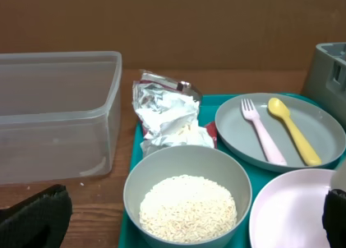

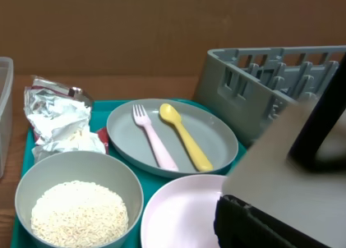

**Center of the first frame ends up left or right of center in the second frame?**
left

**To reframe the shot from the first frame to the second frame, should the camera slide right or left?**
right

